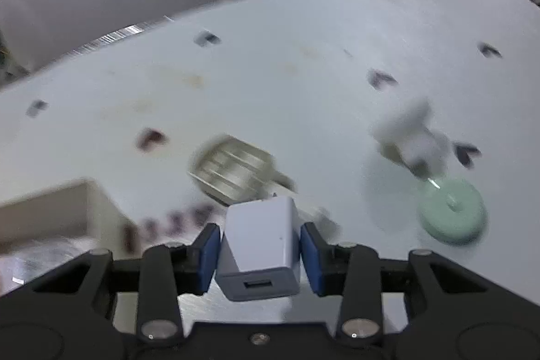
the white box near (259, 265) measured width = 29 mm
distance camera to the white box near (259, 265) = 115 mm
